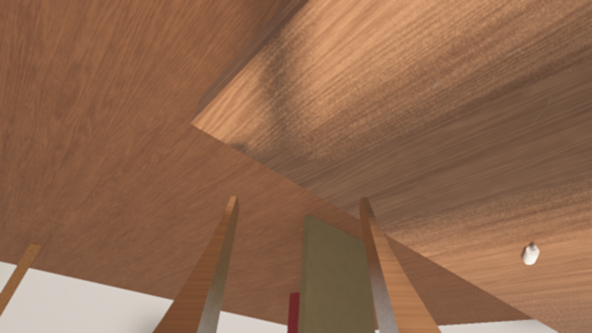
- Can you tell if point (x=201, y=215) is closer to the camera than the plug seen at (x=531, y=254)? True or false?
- false
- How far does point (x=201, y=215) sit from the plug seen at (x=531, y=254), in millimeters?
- around 1865 millimeters
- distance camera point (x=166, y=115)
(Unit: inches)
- around 47.6 inches
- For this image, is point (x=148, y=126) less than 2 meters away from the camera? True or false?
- true
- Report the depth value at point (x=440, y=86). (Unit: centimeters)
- around 15.0 centimeters
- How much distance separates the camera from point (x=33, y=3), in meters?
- around 0.872 meters
